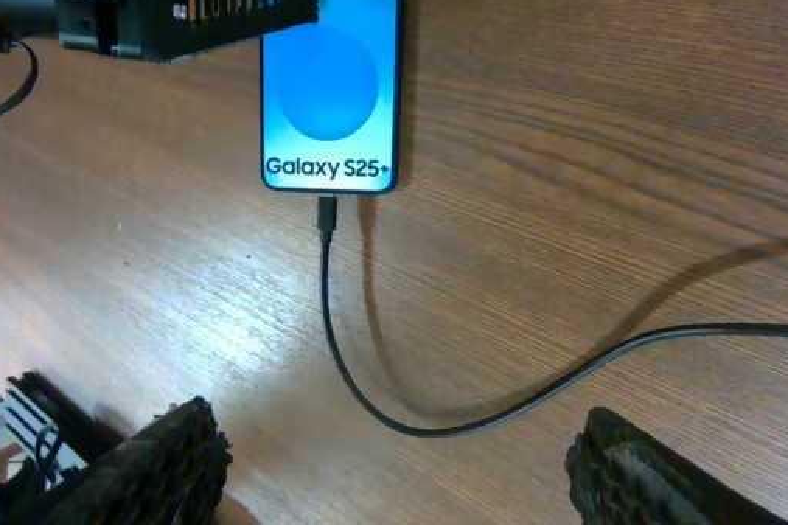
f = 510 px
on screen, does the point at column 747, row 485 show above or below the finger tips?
Below.
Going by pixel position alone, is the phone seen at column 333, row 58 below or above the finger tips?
Above.
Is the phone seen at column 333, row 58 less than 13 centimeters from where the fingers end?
No.
